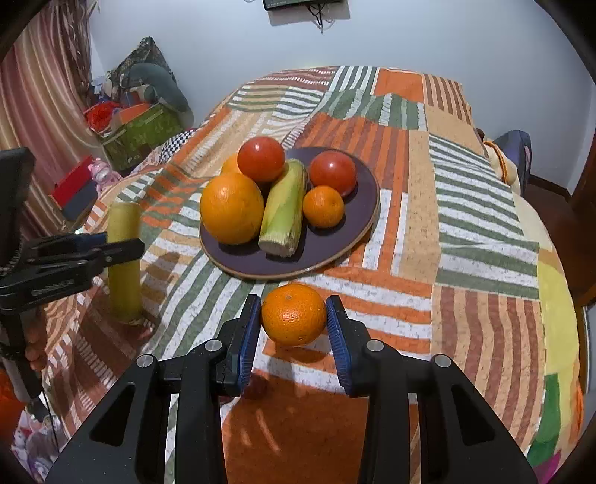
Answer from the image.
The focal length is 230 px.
Prompt: Is the cob farther from the left or right edge of the photo?
Response: Right

Prompt: Horizontally in the camera view, the space between the big orange at [232, 207] and the cob lies on which side of the big orange at [232, 207], left or right?
Response: Left

Prompt: If a robot asked for the item further right, in the camera's view, chose wrongly, which did it take, the big orange at [232, 207] or the small mandarin at [323, 206]?
Response: The big orange

